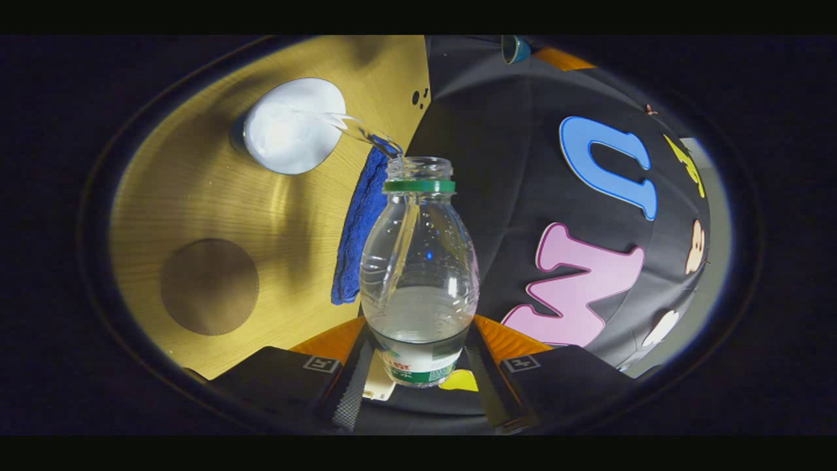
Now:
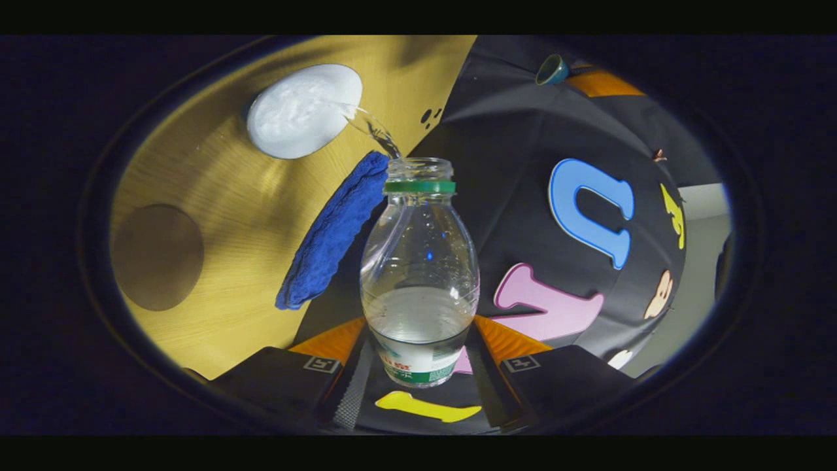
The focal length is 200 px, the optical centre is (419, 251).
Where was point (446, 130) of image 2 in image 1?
[441, 106]
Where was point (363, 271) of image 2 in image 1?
moved
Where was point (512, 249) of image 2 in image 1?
[543, 210]
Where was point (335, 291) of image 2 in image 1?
hidden
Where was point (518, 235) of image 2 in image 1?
[544, 195]
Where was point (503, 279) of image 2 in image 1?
[541, 240]
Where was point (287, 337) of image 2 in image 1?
hidden
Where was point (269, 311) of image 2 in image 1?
[327, 309]
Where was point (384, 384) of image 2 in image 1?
hidden
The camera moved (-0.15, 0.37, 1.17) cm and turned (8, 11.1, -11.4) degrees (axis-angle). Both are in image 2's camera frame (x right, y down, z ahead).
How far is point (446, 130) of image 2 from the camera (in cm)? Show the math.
Match in image 1: (441, 106)
Lens distortion: too large to triangulate
Depth ~ 45.9 cm
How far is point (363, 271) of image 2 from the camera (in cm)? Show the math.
Match in image 1: it moved, so can't triangulate
Depth ~ 10.3 cm
